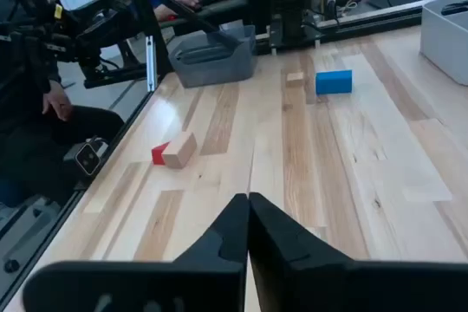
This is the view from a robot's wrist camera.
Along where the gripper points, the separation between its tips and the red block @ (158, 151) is 0.341 metres.
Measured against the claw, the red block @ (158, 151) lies left.
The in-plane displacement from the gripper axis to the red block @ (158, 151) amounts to 0.113 metres left and 0.096 metres down.
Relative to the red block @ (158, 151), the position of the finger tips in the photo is lower.
